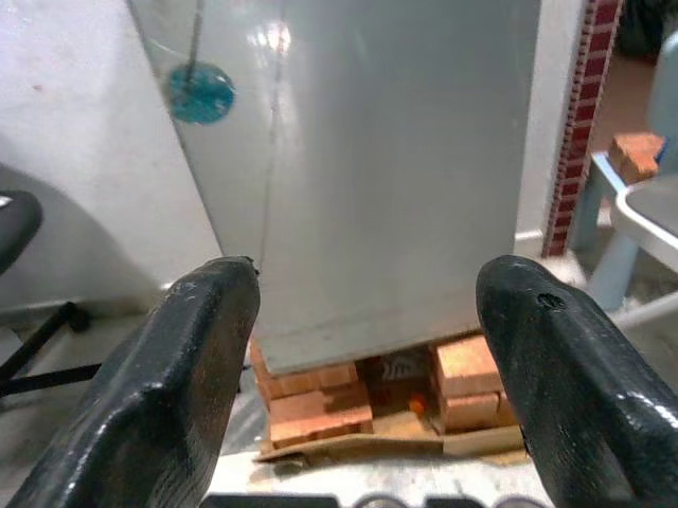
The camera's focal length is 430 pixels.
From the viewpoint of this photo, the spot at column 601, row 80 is 95.4 centimetres away.
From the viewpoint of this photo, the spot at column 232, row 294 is 8.3 centimetres away.
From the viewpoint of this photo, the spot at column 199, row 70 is 47.4 centimetres away.
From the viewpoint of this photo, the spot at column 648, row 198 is 72.0 centimetres away.
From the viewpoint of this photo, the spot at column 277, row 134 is 52.8 centimetres away.
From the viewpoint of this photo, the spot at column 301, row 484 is 83.2 centimetres away.
